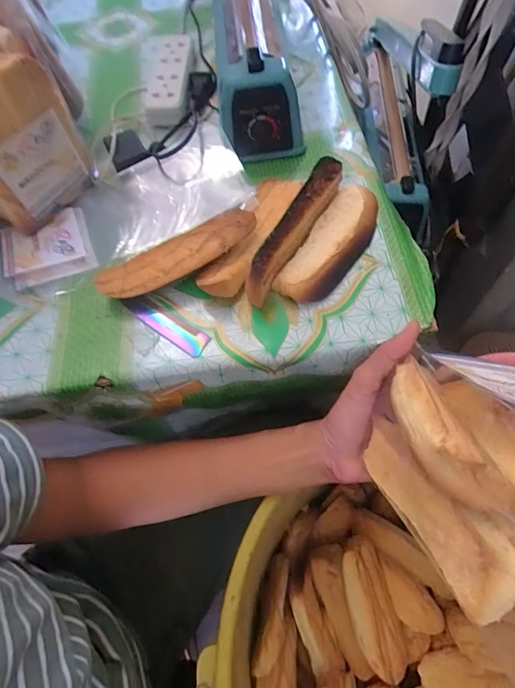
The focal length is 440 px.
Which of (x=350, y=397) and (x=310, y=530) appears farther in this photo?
(x=310, y=530)

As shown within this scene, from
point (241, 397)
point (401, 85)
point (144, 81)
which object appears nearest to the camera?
point (241, 397)

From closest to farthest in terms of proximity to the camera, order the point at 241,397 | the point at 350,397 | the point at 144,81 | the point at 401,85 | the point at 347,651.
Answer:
the point at 350,397 → the point at 241,397 → the point at 347,651 → the point at 144,81 → the point at 401,85

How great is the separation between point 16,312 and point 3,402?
8.1cm

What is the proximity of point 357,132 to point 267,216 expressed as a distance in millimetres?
157

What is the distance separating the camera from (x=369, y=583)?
0.466 metres

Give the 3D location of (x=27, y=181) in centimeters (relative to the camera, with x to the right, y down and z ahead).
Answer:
(-20.3, -14.4, 39.3)

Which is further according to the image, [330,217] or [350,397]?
[330,217]

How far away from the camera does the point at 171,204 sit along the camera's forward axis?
0.424m

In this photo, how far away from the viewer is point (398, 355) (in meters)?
0.313

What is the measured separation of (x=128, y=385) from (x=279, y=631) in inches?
10.96

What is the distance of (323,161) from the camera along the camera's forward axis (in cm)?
38.4

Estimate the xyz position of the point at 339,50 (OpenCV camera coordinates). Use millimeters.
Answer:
(113, -401, 608)

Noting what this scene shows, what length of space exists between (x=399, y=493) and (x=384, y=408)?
0.200 feet

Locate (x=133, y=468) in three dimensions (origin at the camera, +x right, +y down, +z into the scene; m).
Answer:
(-0.104, 0.105, 0.372)

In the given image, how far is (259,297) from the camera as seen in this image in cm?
35.8

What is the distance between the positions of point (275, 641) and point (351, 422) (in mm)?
238

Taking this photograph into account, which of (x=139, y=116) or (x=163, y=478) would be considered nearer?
(x=163, y=478)

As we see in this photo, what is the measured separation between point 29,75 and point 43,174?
0.263ft

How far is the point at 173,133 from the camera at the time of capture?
49.1cm

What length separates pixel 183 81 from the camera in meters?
0.500

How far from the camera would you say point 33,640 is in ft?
0.812

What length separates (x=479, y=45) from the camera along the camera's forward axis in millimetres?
530
